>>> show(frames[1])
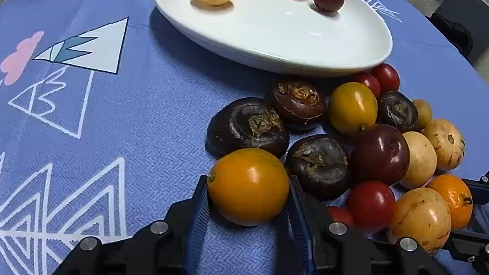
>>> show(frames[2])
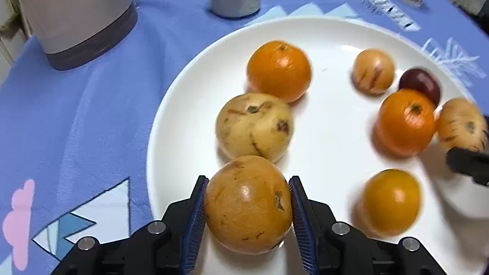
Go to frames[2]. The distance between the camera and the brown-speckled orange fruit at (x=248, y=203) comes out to 91 mm.
